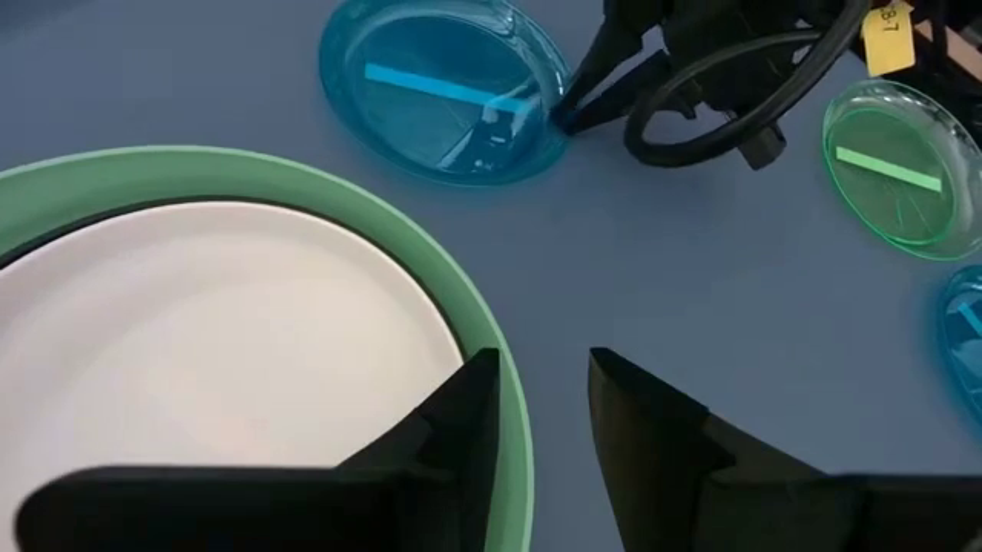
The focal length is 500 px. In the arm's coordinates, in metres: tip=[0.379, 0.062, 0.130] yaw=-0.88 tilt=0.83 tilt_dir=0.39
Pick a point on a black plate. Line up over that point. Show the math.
Black plate: at (48, 236)
Where the gripper would land: (425, 445)
Gap right in the image ≈ -0.155 m
Gap up in the image ≈ 0.066 m
Image right, in the arm's axes = (cos(yaw), sin(yaw)) = (cos(-0.88), sin(-0.88)) = (0.637, -0.771)
Image up, in the arm's axes = (-sin(yaw), cos(yaw)) = (0.771, 0.637)
Move = gap right × image right + gap up × image up = -0.155 × (0.637, -0.771) + 0.066 × (0.771, 0.637) = (-0.048, 0.162) m
Goal = tip + move = (0.379, 0.062) + (-0.048, 0.162) = (0.331, 0.224) m
Length of the move = √((-0.048)² + 0.162²) = 0.169 m
Lined up before moving (within 0.02 m)? 0.169 ≥ 0.02, so no
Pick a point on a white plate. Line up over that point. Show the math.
White plate: at (217, 353)
Where the gripper would land: (425, 445)
Gap right in the image ≈ -0.094 m
Gap up in the image ≈ 0.034 m
Image right, in the arm's axes = (cos(yaw), sin(yaw)) = (cos(-0.88), sin(-0.88)) = (0.637, -0.771)
Image up, in the arm's axes = (-sin(yaw), cos(yaw)) = (0.771, 0.637)
Move = gap right × image right + gap up × image up = -0.094 × (0.637, -0.771) + 0.034 × (0.771, 0.637) = (-0.034, 0.094) m
Goal = tip + move = (0.379, 0.062) + (-0.034, 0.094) = (0.345, 0.156) m
Length of the move = √((-0.034)² + 0.094²) = 0.100 m
Lined up before moving (within 0.02 m)? 0.100 ≥ 0.02, so no
